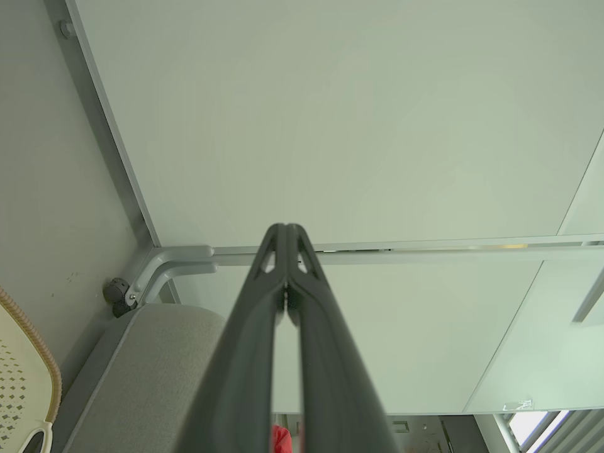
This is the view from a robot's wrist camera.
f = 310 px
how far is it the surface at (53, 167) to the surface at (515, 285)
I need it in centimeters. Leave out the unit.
138.0
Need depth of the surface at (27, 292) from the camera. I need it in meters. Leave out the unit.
0.550
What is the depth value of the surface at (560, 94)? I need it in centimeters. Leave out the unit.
75.0
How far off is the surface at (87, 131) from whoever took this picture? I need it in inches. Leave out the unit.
30.2
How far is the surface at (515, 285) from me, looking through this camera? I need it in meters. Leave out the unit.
1.057
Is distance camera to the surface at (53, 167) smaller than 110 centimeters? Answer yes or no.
Yes
